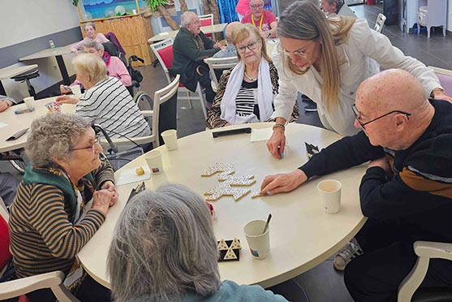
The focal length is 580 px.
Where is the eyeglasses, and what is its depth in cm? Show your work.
Pixel: (374, 119)
Edge pixels: (355, 116), (411, 114)
Size in the image = sqrt((411 - 355)^2 + (116 - 114)^2) = 56 px
Actual size: about 15.3 cm
Distance from the camera = focal length * actual size / size in the image = 580 * 15.3 / 56 = 158.5 cm
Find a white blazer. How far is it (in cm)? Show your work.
Pixel: (350, 77)
Edge pixels: (273, 101), (413, 58)
Size in the image = sqrt((413 - 273)^2 + (101 - 58)^2) = 146 px
Actual size: about 50.1 cm
Distance from the camera = focal length * actual size / size in the image = 580 * 50.1 / 146 = 199.0 cm
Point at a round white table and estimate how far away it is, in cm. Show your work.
Pixel: (287, 211)
Edge pixels: (114, 206), (358, 204)
Size in the image = sqrt((358 - 114)^2 + (206 - 204)^2) = 244 px
Actual size: about 70.3 cm
Distance from the camera = focal length * actual size / size in the image = 580 * 70.3 / 244 = 167.1 cm
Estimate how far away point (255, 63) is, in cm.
275.3
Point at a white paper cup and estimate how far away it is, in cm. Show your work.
Pixel: (258, 239)
Edge pixels: (253, 220), (262, 258)
Size in the image = sqrt((262 - 253)^2 + (258 - 220)^2) = 39 px
Actual size: about 10.0 cm
Distance from the camera = focal length * actual size / size in the image = 580 * 10.0 / 39 = 148.7 cm
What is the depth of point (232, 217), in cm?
168.2
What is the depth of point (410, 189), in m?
1.477
